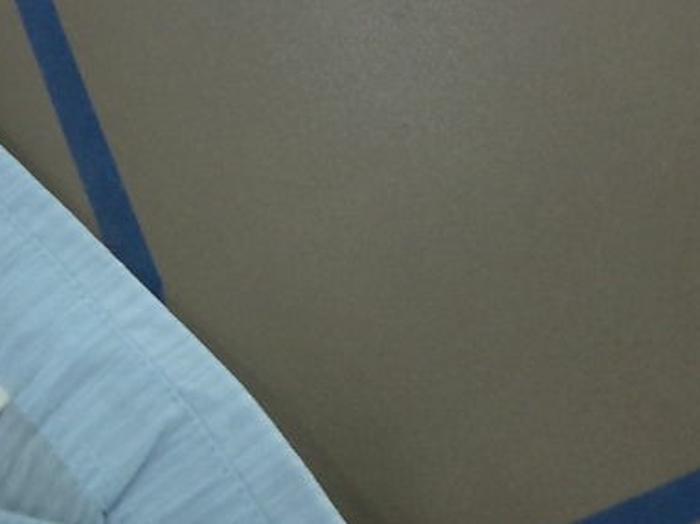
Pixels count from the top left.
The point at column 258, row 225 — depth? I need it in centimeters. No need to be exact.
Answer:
The depth is 22 centimeters.
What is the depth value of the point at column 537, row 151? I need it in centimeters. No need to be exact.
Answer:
It's about 22 centimeters away.
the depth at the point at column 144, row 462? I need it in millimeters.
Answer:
About 194 millimeters from the camera.
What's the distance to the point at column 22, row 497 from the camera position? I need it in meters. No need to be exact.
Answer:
That's 0.19 meters.
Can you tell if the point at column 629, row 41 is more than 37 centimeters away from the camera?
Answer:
No
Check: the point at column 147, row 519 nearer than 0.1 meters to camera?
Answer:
No
